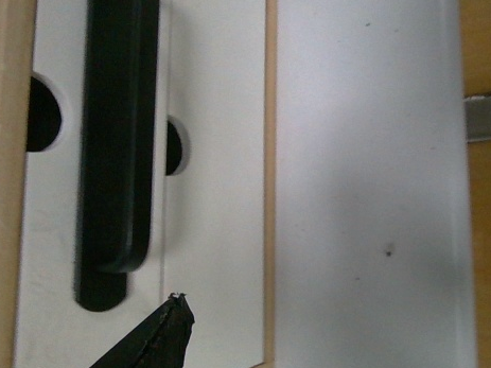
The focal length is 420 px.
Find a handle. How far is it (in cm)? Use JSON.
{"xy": [119, 132], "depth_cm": 21.8}
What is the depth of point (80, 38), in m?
0.226
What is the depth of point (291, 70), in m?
0.379
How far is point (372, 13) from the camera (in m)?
0.342
